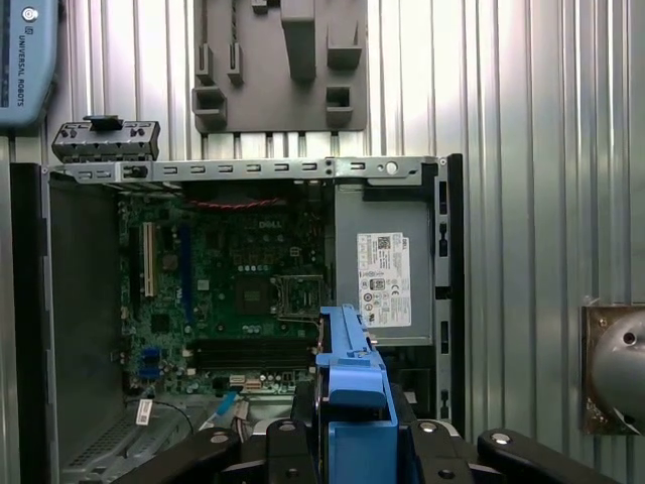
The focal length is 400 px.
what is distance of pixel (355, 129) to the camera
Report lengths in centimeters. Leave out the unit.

48.1

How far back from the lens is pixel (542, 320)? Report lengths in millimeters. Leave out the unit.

490

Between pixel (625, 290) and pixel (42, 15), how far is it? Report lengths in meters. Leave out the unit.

0.765

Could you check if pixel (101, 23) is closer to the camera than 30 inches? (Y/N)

Y

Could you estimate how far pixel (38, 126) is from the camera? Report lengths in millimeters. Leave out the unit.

481

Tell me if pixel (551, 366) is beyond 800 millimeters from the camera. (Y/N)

N

